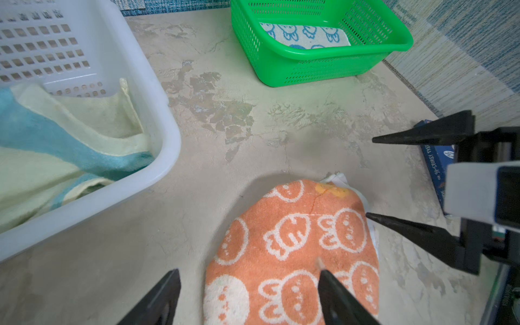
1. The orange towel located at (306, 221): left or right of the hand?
Right.
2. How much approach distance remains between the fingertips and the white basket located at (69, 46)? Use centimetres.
21.4 cm.
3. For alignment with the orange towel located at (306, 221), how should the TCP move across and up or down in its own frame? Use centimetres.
Right 6.8 cm / down 7.2 cm.
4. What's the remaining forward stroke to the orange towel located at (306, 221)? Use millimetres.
98 mm.
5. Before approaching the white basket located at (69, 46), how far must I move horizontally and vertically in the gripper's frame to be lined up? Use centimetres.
Left 23.1 cm / up 10.2 cm.
